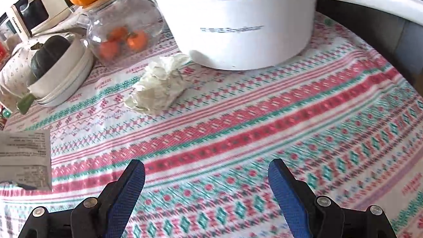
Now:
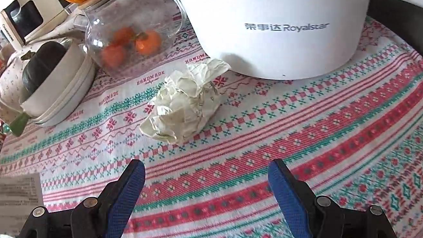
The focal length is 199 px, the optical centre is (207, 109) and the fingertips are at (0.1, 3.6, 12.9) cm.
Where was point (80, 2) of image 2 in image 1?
[84, 6]
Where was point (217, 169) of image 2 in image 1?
[178, 134]
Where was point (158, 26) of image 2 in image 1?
[146, 27]
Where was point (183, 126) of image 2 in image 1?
[154, 101]
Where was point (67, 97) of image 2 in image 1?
[68, 82]
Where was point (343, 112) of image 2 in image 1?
[283, 96]
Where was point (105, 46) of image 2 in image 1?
[102, 41]
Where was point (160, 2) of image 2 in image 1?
[149, 8]
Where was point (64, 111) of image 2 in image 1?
[65, 94]
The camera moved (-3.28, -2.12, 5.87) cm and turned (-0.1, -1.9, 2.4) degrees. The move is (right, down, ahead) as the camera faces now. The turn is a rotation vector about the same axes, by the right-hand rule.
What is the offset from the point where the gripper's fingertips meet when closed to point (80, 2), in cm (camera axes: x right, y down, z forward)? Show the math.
Same point in image 1: (84, 6)
Lens distortion: too large to triangulate
Depth ~ 18.6 cm
Right of the camera ~ -16.0 cm
Down from the camera ~ -13.5 cm
Offset = (right, down, depth) - fingertips = (-16.0, -13.5, 18.6) - (0.1, 3.6, 12.9) = (-16.1, -17.1, 5.7) cm
Between the fingers? no
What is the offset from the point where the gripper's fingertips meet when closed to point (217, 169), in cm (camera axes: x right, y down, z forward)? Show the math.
Same point in image 1: (178, 134)
Lens distortion: small
Without the rotation = (178, 134) rotated by (0.1, 1.9, -2.4) degrees = (186, 135)
Shift in y = 135 - 169 = -34 px
Pixels from centre = 135 - 109 = 26 px
Depth = (focal length * move down - pixels from centre * move ahead) / shift = (199 * (-2.12) - 26 * 5.87) / (-34) = (-421.88 - 152.62) / (-34) = -574.5 / (-34) = 16.9 cm
Right of the camera = (x - centre x) * depth / focal length = (217 - 207) * 16.9 / 199 = 0.8 cm
Down from the camera = (y - centre y) * depth / focal length = (169 - 109) * 16.9 / 199 = 5.1 cm
Offset = (right, down, depth) - fingertips = (0.8, 5.1, 16.9) - (0.1, 3.6, 12.9) = (0.7, 1.5, 4.0) cm
Between the fingers? no
